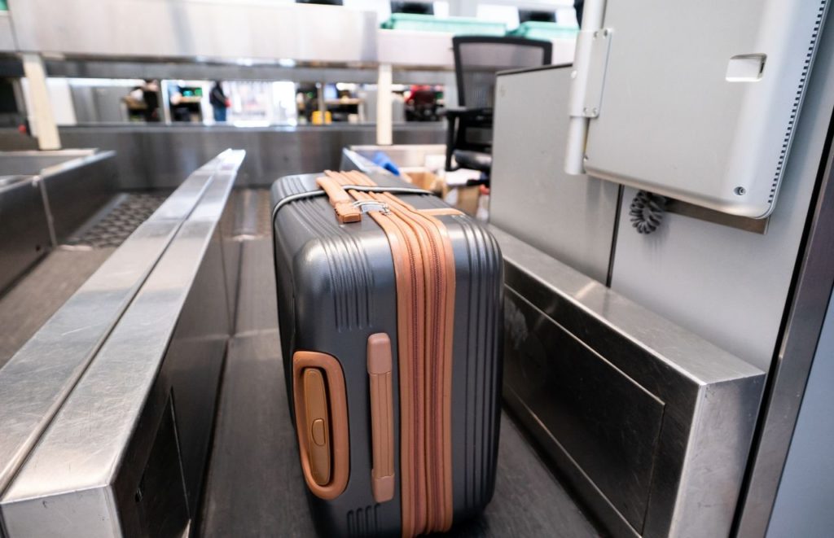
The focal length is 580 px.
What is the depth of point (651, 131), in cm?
80.1
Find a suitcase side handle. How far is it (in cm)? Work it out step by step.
Location: (381, 416)
Edge pixels: (379, 332), (383, 500)
Apparent size = √((383 - 379)² + (500 - 332)²) = 168 px
Physical size ≈ 22.0 cm
Depth = focal length × physical size / apparent size = 580 × 22.0 / 168 = 76.0 cm
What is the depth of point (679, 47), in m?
0.761
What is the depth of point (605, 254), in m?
1.003
